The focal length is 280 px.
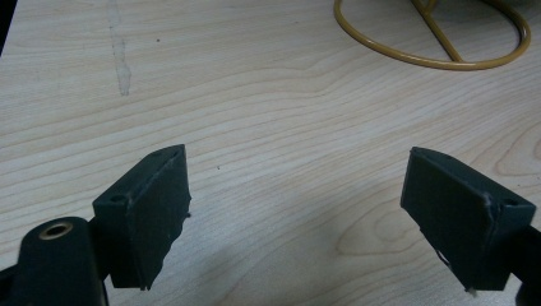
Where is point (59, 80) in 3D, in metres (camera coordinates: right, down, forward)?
(-0.147, -0.050, 0.191)

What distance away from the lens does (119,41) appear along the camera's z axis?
22.3cm

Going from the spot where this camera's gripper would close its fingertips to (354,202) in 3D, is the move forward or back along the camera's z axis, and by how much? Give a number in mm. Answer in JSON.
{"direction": "forward", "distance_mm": 21}

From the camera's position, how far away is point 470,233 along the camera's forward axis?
0.231 ft

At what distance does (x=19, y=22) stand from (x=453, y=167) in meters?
0.337

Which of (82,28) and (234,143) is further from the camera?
(82,28)

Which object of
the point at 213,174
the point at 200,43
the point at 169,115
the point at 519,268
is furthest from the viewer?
the point at 200,43

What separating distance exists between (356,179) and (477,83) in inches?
5.00

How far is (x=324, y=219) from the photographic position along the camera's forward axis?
0.129m

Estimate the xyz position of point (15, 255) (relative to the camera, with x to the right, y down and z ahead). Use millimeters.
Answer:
(-92, 37, 99)

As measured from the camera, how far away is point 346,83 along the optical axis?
7.53 inches

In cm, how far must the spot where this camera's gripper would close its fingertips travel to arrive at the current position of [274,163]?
3.6

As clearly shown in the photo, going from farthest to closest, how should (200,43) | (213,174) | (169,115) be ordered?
1. (200,43)
2. (169,115)
3. (213,174)

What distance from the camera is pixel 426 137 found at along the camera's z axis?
0.526 feet

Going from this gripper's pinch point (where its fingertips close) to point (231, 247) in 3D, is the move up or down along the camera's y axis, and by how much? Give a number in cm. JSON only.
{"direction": "down", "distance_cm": 3.4}

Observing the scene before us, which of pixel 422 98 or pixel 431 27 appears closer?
pixel 422 98

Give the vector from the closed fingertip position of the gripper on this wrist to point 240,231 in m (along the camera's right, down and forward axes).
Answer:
(-0.023, 0.028, 0.012)

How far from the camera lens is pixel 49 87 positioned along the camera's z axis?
18.6 centimetres

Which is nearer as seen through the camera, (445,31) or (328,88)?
(328,88)

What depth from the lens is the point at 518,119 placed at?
0.169m

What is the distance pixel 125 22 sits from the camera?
244 millimetres

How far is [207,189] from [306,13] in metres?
0.198

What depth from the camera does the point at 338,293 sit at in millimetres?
109

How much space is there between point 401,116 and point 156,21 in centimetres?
21.9

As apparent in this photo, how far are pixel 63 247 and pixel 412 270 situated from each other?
4.77 inches

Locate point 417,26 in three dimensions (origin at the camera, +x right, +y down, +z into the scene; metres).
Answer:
(0.128, -0.111, 0.240)
